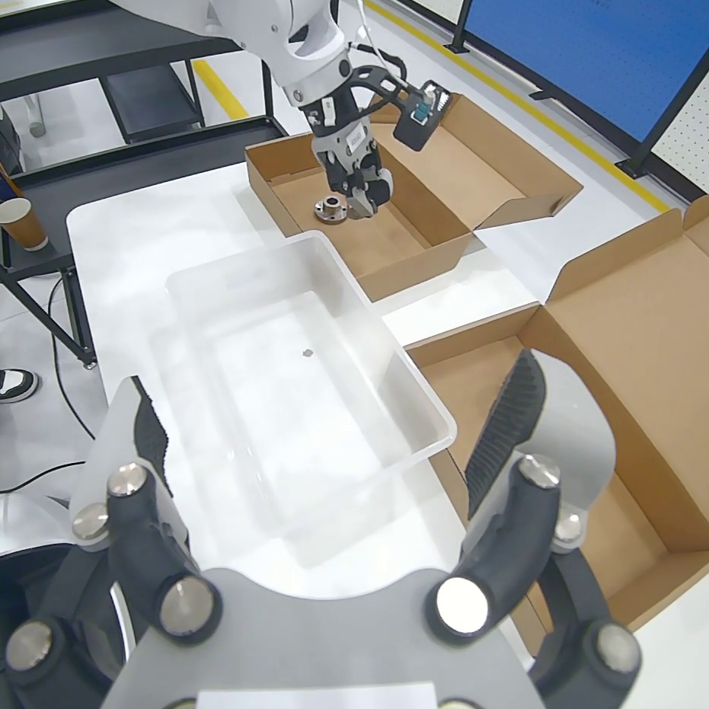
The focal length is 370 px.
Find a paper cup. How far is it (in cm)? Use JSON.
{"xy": [15, 215], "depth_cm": 73.5}
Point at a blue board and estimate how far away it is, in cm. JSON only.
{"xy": [614, 20], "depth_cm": 149.4}
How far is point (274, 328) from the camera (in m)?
0.483
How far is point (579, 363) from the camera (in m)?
0.424
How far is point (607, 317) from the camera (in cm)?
43.0
